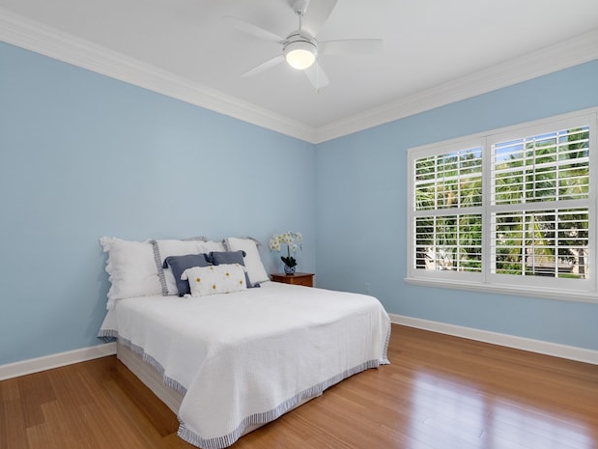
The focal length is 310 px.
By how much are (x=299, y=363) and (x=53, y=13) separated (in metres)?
3.09

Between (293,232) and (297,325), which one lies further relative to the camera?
(293,232)

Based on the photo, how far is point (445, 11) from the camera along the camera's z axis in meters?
2.35

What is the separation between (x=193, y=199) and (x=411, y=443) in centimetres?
293

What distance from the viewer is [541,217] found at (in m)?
2.94

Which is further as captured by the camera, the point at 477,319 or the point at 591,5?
the point at 477,319

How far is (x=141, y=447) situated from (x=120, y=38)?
2.98 m

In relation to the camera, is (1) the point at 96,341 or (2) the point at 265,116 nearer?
(1) the point at 96,341

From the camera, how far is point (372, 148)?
14.0ft

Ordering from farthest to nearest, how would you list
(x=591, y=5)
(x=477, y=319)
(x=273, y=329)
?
(x=477, y=319), (x=591, y=5), (x=273, y=329)

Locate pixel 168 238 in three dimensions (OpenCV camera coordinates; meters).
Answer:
(-1.36, 0.15, 3.27)

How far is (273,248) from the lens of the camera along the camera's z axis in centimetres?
414

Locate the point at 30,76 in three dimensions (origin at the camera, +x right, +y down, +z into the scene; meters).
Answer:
(-2.16, -1.19, 2.51)

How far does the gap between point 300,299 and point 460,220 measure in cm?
205

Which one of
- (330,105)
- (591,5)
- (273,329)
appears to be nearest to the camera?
(273,329)

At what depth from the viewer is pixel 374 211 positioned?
13.8 feet

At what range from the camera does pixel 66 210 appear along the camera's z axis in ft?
8.66

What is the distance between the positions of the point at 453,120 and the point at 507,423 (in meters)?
2.91

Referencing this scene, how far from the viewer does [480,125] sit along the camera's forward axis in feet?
10.9

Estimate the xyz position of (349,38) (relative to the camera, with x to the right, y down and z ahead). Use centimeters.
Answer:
(42, -157, 267)

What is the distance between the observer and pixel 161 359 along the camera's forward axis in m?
1.93

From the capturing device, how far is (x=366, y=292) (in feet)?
13.9

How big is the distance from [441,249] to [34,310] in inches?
154
